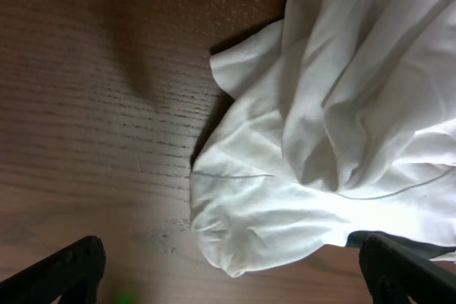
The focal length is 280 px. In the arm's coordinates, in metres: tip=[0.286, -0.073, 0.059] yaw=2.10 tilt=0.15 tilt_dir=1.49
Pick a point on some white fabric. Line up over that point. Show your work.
White fabric: pixel (354, 143)
Going straight down, the gripper lands at: (217, 159)
Gap right in the image ≈ 0.049 m
Gap up in the image ≈ 0.028 m
Image right, in the arm's axes = (cos(yaw), sin(yaw)) = (cos(2.10), sin(2.10)) = (-0.505, 0.863)
Image up, in the arm's axes = (-sin(yaw), cos(yaw)) = (-0.863, -0.505)
Move = gap right × image right + gap up × image up = 0.049 × (-0.505, 0.863) + 0.028 × (-0.863, -0.505) = (-0.049, 0.028) m
New position = tip + move = (0.286, -0.073) + (-0.049, 0.028) = (0.237, -0.045) m
Length of the move = √((-0.049)² + 0.028²) = 0.056 m
Lined up to begin with (within 0.02 m)? 0.056 ≥ 0.02, so no
